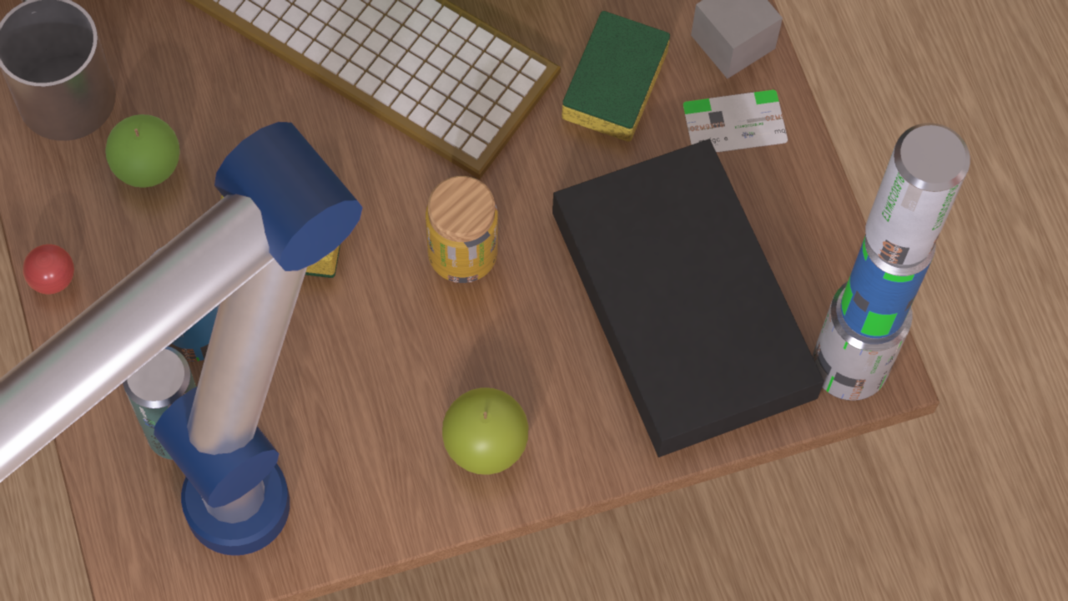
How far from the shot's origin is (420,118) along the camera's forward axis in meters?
1.94

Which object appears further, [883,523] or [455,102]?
[883,523]

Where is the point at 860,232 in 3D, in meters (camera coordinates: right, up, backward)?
(0.287, 0.060, -1.924)

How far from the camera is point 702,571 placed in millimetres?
2745

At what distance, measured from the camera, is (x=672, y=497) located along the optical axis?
9.128 ft

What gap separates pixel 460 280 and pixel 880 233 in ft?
1.40

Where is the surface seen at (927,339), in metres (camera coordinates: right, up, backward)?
(0.516, -0.051, -2.873)

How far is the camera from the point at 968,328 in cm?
288.0

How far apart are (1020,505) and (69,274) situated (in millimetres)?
1397

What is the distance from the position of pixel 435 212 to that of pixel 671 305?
8.44 inches

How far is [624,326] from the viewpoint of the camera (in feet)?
6.03

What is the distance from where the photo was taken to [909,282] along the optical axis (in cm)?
164.8

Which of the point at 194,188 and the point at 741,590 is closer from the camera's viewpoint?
the point at 194,188

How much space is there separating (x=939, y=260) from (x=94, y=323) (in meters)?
1.74

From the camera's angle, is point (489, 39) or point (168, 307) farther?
point (489, 39)

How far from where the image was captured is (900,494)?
2789mm

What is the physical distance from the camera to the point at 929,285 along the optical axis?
290.3cm
